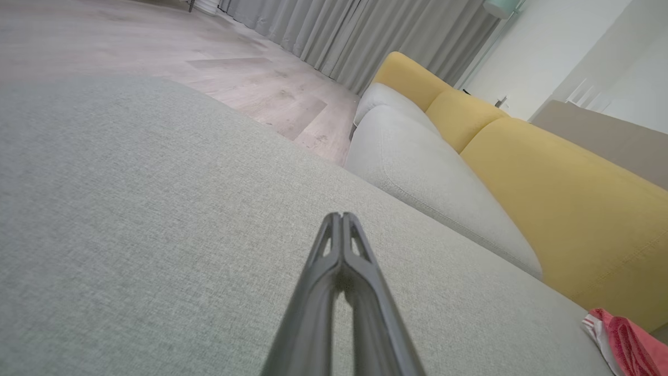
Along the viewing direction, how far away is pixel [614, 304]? Estimated at 62.2cm.
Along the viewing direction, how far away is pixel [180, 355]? Estimated at 13.1cm.
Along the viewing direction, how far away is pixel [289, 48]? Estimated at 344.0cm.
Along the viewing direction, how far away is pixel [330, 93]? Estimated at 274.9cm.
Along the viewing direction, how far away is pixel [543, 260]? Estimated at 76.4cm.
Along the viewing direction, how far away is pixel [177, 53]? Estimated at 148.9cm.
